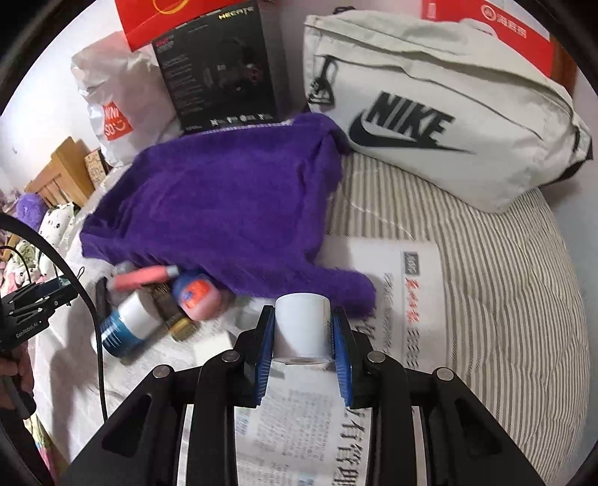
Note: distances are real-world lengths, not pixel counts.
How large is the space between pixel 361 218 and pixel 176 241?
0.191m

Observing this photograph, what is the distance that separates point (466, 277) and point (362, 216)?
11.6cm

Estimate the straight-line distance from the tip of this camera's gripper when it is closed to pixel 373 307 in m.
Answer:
0.053

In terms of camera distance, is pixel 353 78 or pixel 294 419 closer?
pixel 294 419

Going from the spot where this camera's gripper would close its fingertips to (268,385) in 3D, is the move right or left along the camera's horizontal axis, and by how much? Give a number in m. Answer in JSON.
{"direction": "left", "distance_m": 0.026}

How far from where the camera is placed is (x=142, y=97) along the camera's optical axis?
0.877 ft

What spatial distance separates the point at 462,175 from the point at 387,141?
92mm

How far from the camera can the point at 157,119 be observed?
324 millimetres

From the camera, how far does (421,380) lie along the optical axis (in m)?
0.065

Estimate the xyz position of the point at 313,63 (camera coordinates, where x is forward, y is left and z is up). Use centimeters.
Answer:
(21.4, -1.2, 23.8)

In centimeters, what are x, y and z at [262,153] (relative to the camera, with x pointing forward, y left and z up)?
(28.2, 5.6, 13.4)

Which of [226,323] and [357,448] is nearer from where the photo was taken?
[357,448]

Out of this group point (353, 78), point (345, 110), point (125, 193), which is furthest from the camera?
point (125, 193)

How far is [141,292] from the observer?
164 millimetres

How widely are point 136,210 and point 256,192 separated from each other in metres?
0.189

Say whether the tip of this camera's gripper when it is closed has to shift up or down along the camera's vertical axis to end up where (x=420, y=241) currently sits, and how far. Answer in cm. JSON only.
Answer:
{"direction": "up", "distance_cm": 4.8}

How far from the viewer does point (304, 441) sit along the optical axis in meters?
0.113

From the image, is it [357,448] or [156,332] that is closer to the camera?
[357,448]

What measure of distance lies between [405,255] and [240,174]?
0.691 ft

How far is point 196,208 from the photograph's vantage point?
0.243 metres

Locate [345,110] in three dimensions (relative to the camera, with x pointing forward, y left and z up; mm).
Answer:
(227, -48, 167)

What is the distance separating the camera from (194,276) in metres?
0.173

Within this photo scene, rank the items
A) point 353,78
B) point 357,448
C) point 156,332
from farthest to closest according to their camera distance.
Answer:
1. point 353,78
2. point 156,332
3. point 357,448

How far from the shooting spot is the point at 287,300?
0.349 ft

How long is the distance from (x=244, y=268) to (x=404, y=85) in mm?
231

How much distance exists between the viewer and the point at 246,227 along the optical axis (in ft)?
0.710

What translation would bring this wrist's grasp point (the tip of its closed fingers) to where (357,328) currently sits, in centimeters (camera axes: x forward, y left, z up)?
(2.6, -3.7, -1.7)
